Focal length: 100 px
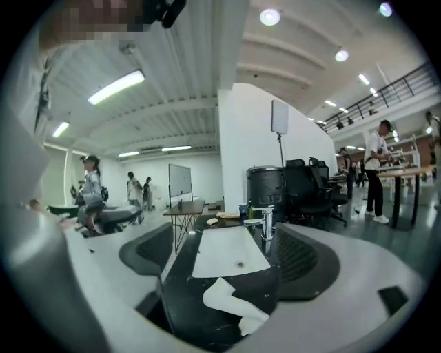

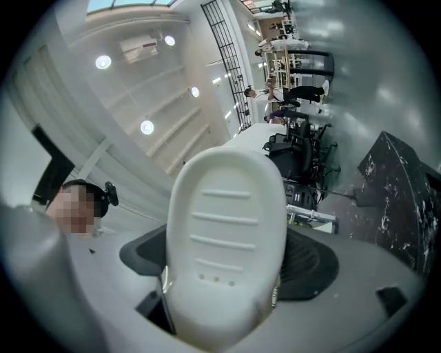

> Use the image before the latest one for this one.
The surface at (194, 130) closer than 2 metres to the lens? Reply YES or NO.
NO
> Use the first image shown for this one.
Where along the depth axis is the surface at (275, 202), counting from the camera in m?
1.54
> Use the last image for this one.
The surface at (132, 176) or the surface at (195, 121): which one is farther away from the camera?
surface at (195, 121)
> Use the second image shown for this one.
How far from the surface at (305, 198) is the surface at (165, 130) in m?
5.88
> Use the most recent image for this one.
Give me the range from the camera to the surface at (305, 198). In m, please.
1.29
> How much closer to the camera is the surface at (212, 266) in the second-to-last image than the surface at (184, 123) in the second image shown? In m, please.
5.11
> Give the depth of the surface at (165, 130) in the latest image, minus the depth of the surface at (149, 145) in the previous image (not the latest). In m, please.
0.96
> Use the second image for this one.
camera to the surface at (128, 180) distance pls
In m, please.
1.34
